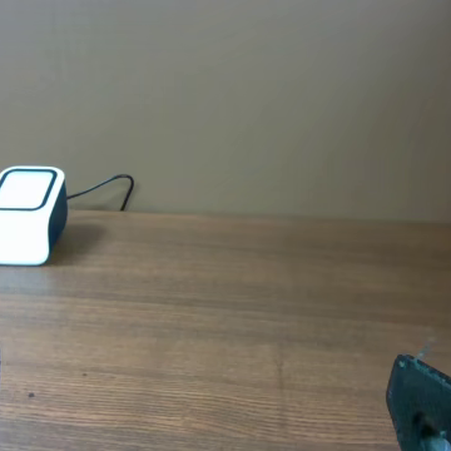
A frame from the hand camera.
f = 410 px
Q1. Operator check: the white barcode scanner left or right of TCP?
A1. left

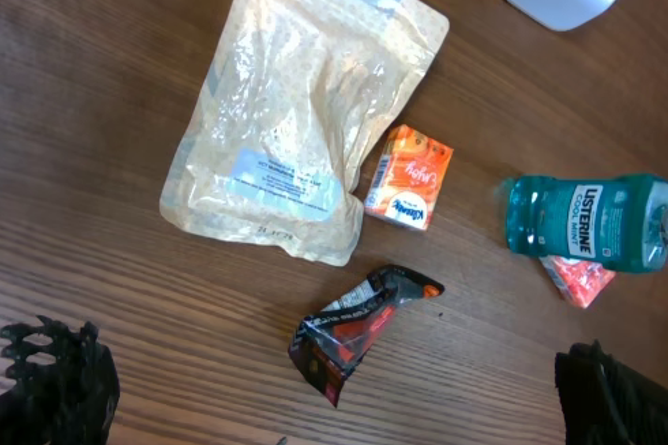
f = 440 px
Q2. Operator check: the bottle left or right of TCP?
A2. right

